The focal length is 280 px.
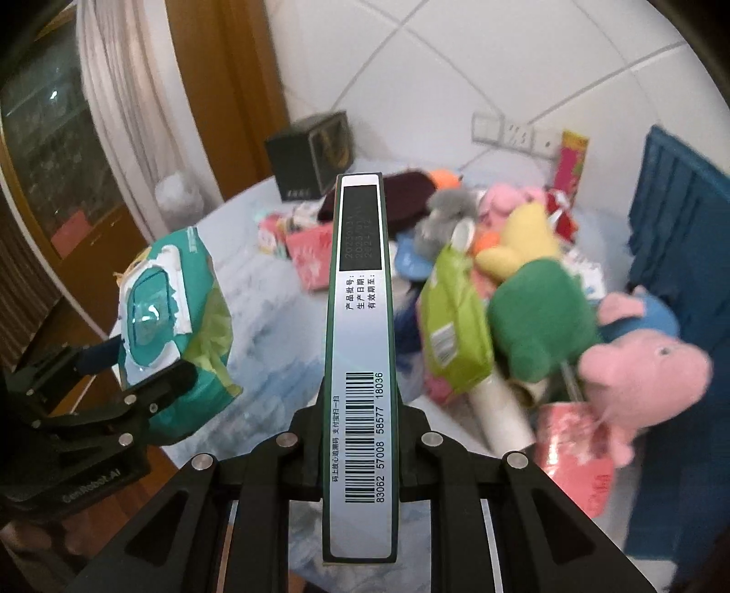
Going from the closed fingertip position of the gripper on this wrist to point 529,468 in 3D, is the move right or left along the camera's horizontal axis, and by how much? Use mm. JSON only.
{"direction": "right", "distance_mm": 46}

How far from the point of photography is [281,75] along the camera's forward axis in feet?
2.266

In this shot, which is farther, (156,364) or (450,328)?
(450,328)

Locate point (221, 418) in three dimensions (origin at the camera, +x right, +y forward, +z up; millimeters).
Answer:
(-173, 307, -134)

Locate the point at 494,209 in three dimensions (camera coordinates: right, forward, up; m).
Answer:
(0.194, 0.353, 0.147)

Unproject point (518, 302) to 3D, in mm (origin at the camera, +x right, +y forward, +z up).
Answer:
(141, 221, 8)

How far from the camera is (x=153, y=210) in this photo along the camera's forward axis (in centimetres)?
117.6

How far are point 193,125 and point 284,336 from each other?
1532 millimetres

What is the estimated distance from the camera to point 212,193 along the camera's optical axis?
4.562 ft

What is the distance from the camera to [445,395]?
0.860ft

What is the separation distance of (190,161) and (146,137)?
350 mm

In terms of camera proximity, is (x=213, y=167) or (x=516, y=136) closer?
(x=516, y=136)

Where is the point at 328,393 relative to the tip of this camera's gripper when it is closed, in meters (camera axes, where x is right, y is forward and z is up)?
(-0.010, -0.052, 0.013)

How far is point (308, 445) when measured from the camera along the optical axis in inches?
3.08

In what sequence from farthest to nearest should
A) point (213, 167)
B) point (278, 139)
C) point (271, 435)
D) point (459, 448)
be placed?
1. point (213, 167)
2. point (278, 139)
3. point (271, 435)
4. point (459, 448)

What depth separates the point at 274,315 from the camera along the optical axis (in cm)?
41.1

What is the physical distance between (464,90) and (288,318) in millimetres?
703

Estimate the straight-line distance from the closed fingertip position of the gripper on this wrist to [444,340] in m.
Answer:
0.143

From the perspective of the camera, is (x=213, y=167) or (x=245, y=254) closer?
(x=245, y=254)

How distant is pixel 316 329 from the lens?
1.256ft

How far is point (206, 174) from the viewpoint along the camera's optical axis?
4.287 ft

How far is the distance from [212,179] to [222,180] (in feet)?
1.421

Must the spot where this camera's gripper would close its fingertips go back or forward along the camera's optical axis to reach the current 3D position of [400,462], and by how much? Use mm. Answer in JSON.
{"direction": "back", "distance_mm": 57}

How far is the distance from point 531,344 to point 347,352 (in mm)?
183

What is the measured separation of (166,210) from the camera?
3.857 feet

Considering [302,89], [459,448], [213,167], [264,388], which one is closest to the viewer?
[459,448]

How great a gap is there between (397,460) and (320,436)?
26mm
